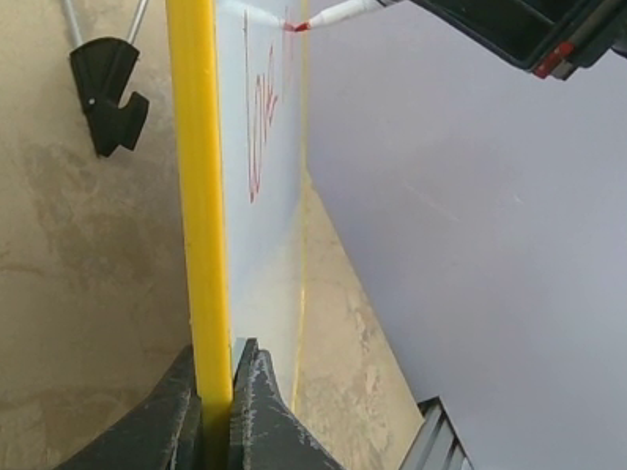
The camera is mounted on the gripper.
1. Tell me which of the point at <537, 40> and the point at <585, 125> sits nearer to the lens.
point at <537, 40>
2. From where this photo was taken, how far away is the point at <591, 259>, in mm? Just the number.
612
3. Tell me: the point at <123, 261> or the point at <319, 279>, which is nearer the camera?
point at <123, 261>
